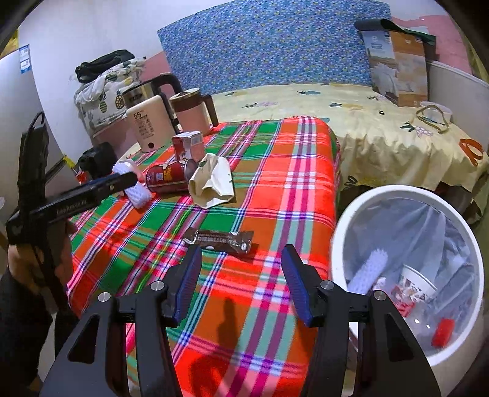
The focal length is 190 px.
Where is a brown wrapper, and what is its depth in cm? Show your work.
Pixel: (213, 240)
Opposite edges: (217, 251), (218, 231)
Apparent size = √((218 - 217)² + (251 - 231)²) = 20 px
Physical size ≈ 2.3 cm
Depth = focal length · physical size / apparent size = 190 · 2.3 / 20 = 21.8 cm
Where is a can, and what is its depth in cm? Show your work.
Pixel: (172, 177)
Opposite edges: (170, 162), (174, 192)
Apparent size = √((174 - 170)² + (192 - 162)²) = 30 px
Physical size ≈ 4.8 cm
Depth = focal length · physical size / apparent size = 190 · 4.8 / 30 = 30.4 cm
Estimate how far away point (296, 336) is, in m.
0.119
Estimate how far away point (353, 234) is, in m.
0.206
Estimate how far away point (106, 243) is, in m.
0.253
